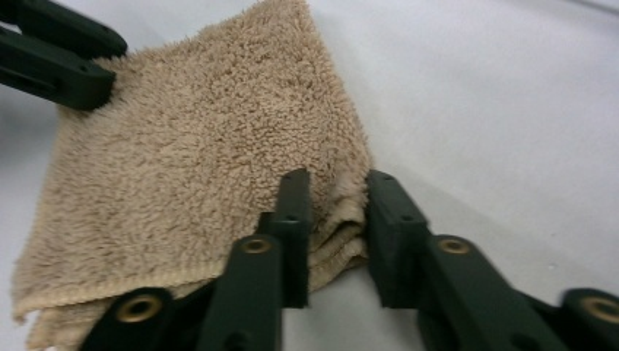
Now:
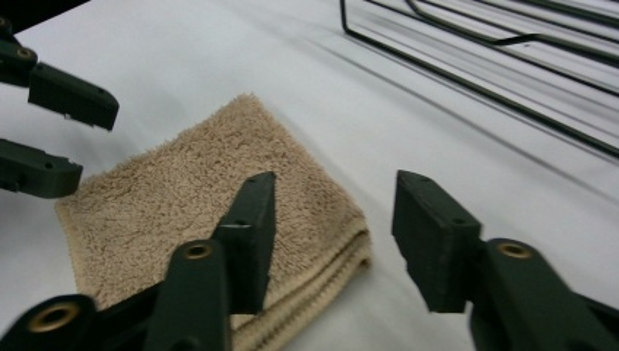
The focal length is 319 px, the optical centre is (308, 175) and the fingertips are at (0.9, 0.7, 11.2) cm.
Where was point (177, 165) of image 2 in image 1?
[187, 68]
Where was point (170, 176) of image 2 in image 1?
[175, 78]
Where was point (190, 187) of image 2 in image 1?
[189, 98]
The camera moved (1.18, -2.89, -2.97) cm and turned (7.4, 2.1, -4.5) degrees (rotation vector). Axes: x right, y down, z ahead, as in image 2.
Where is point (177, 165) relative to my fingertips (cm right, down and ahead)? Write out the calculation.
In image 1: (187, 68)
Lens distortion: small
Corrected for the turn = (187, 68) rotated by (-7.4, -2.1, 4.5) degrees = (185, 102)
Shift in y = 102 - 165 = -63 px
Pixels from centre = 102 - 175 = -73 px
Depth = (focal length * move down - pixels from centre * move ahead) / shift = (319 * (-2.89) - (-73) * (-2.97)) / (-63) = (-921.91 - 216.81) / (-63) = -1138.72 / (-63) = 18.1 cm
Right of the camera = (x - centre x) * depth / focal length = (177 - 308) * 18.1 / 319 = -7.4 cm
Down from the camera = (y - centre y) * depth / focal length = (165 - 175) * 18.1 / 319 = -0.6 cm
Offset = (right, down, depth) - fingertips = (-7.4, -0.6, 18.1) - (0.9, 0.7, 11.2) = (-8.3, -1.3, 6.9) cm
Between the fingers? no
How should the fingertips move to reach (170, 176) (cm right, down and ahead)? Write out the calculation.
In image 1: (175, 78)
Lens distortion: small
Corrected for the turn = (175, 78) rotated by (-7.4, -2.1, 4.5) degrees = (172, 110)
Shift in y = 110 - 176 = -66 px
Pixels from centre = 110 - 175 = -65 px
Depth = (focal length * move down - pixels from centre * move ahead) / shift = (319 * (-2.89) - (-65) * (-2.97)) / (-66) = (-921.91 - 193.05) / (-66) = -1114.96 / (-66) = 16.9 cm
Right of the camera ~ -7.5 cm
Down from the camera ~ 0.1 cm
Offset = (right, down, depth) - fingertips = (-7.5, 0.1, 16.9) - (0.9, 0.7, 11.2) = (-8.4, -0.6, 5.7) cm
Between the fingers? no
